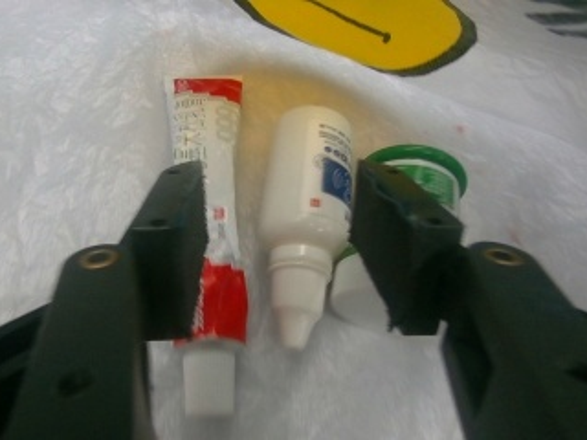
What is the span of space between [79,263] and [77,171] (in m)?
0.078

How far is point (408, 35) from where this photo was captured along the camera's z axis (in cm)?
20.6

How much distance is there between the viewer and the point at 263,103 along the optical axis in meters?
0.166

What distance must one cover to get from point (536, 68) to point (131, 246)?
0.774ft

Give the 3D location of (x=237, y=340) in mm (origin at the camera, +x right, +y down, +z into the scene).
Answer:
(-16, 34, 113)

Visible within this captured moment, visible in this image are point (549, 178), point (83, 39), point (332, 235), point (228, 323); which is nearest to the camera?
point (228, 323)

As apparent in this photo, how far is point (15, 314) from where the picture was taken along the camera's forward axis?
111 millimetres

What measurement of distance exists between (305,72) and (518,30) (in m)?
0.137

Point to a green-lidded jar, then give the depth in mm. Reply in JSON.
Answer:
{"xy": [430, 169], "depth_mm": 123}

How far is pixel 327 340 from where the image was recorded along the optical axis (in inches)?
5.22

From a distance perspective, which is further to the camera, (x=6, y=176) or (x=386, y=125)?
(x=386, y=125)

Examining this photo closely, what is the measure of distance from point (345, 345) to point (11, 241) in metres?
0.113

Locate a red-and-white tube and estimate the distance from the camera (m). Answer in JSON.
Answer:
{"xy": [213, 138], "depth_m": 0.144}

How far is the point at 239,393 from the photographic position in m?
0.119

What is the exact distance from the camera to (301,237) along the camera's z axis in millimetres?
134

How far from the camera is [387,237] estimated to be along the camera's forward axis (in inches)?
3.53

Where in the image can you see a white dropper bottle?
(307, 200)

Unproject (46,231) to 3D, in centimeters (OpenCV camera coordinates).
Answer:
(-8.0, 0.4, 12.3)

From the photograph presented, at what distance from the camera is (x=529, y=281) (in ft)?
0.236

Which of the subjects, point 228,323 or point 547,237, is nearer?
point 228,323
